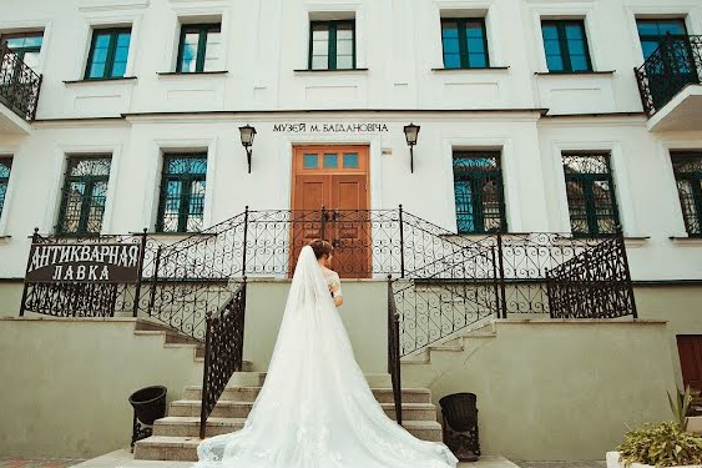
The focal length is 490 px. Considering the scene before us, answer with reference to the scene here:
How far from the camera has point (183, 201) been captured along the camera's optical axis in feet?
34.0

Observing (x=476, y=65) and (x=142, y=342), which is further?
(x=476, y=65)

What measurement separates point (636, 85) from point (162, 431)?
37.2 ft

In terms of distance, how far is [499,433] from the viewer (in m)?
6.74

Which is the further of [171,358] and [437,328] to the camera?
[437,328]

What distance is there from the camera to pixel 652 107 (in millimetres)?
10489

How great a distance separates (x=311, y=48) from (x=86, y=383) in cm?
829

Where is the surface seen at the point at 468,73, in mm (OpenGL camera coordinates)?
(2593, 3594, -10866)

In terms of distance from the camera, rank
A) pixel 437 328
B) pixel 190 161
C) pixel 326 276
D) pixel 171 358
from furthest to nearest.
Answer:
pixel 190 161 → pixel 437 328 → pixel 171 358 → pixel 326 276

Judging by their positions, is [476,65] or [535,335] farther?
[476,65]

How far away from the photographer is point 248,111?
34.5 feet

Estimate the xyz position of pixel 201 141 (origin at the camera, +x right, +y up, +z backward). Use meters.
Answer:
(-3.23, 2.01, -10.45)

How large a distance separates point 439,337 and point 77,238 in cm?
738

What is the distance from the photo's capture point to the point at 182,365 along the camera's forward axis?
7.14 metres

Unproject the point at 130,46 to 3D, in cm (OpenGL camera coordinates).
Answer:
(-527, 447, -1136)

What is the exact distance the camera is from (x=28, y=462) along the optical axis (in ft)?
22.0

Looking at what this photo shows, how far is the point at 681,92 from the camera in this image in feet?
31.9

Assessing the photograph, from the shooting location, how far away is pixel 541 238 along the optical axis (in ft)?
32.1

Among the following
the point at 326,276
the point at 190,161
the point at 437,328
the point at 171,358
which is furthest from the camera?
the point at 190,161

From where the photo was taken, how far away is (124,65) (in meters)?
11.5

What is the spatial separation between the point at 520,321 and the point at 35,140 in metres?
10.7

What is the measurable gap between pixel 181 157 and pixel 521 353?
7865mm

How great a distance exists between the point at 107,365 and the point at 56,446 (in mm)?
1252
